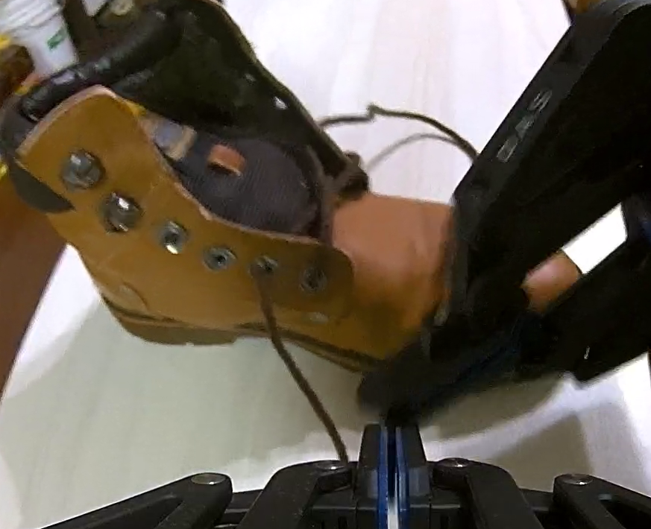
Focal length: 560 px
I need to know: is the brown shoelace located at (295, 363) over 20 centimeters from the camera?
Yes.
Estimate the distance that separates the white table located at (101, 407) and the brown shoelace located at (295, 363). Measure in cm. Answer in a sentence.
The real-world distance between the white table located at (101, 407) and the brown shoelace located at (295, 363) is approximately 11.6 centimeters.
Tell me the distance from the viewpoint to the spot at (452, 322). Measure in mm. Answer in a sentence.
The distance from the camera to the spot at (452, 322) is 165 millimeters.
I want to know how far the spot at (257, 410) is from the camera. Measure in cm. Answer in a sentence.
The distance from the camera to the spot at (257, 410) is 28.1 centimeters.
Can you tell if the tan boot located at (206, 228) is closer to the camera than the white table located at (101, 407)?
Yes.
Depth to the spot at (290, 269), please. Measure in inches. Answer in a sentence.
From the lens, the spot at (290, 269) is about 8.9 inches away.
